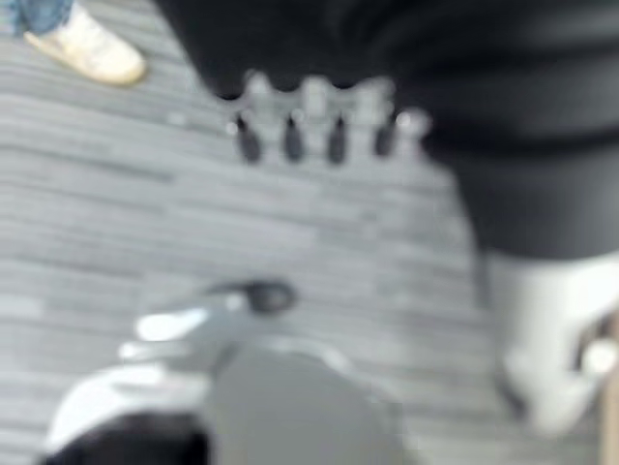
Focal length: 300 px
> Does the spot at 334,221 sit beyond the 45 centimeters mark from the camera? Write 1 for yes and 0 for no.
1
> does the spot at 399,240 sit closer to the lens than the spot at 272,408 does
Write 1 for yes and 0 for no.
0
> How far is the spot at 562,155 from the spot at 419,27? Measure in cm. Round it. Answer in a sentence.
My estimate is 5 centimeters.
